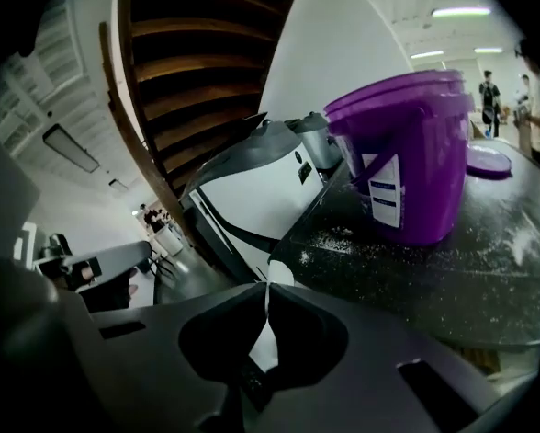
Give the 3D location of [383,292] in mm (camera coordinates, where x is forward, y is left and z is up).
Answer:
(105, -113, -76)

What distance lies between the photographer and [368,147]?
9.7 centimetres

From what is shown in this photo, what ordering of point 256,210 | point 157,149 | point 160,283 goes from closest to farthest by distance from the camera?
point 256,210 < point 157,149 < point 160,283

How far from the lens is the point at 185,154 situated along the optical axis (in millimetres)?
1189

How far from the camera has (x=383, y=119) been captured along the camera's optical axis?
70 millimetres

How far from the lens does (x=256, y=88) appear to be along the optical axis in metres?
1.166

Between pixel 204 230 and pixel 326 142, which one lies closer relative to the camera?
pixel 204 230

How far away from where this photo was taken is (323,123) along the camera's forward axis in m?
0.917

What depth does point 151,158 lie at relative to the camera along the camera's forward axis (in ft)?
3.226

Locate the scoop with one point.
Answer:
[279, 274]

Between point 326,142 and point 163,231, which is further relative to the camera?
point 163,231

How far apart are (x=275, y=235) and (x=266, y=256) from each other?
101 mm

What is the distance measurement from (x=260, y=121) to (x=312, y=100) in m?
1.038

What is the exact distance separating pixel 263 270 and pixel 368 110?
62.8 cm

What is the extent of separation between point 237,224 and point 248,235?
0.191 ft

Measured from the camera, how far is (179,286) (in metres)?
1.986

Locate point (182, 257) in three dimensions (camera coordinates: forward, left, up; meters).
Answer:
(2.954, 2.110, -0.993)

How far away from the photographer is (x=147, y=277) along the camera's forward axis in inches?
83.25
